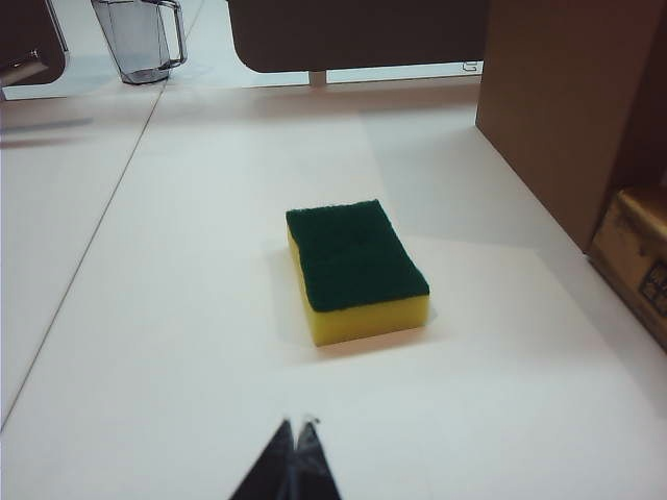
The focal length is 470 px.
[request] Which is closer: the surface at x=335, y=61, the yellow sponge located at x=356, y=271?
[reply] the yellow sponge located at x=356, y=271
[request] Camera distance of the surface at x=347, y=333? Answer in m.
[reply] 0.271 meters
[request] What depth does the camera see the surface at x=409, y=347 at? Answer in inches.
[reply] 10.6 inches
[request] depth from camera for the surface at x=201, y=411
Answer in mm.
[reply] 239 millimeters
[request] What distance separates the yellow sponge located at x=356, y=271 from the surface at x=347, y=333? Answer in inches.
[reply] 1.5 inches
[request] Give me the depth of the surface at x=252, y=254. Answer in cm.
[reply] 34.1 centimeters
